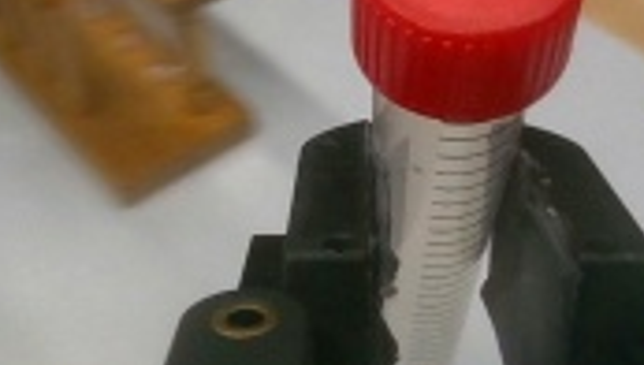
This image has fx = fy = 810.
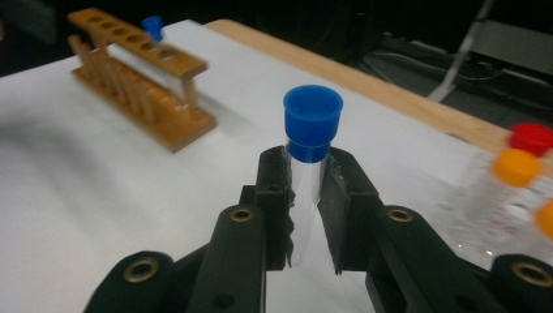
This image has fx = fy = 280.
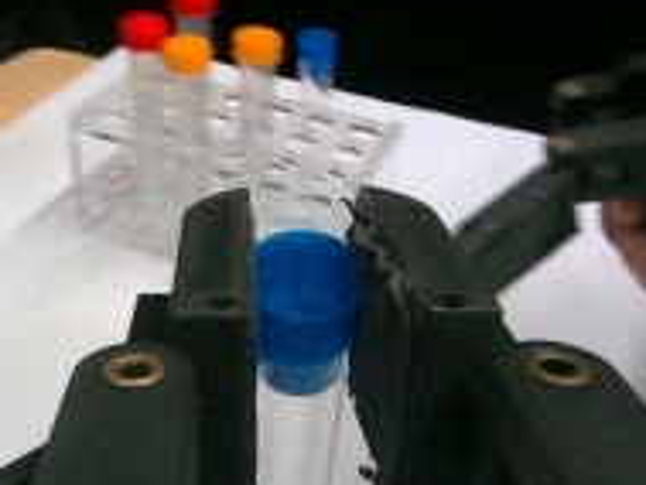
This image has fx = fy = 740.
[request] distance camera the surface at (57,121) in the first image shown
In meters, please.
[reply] 0.337 meters
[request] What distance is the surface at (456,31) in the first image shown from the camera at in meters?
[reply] 0.060 meters
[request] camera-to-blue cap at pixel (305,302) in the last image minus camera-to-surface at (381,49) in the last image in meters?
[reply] -0.962 meters
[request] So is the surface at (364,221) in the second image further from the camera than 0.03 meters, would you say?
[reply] yes
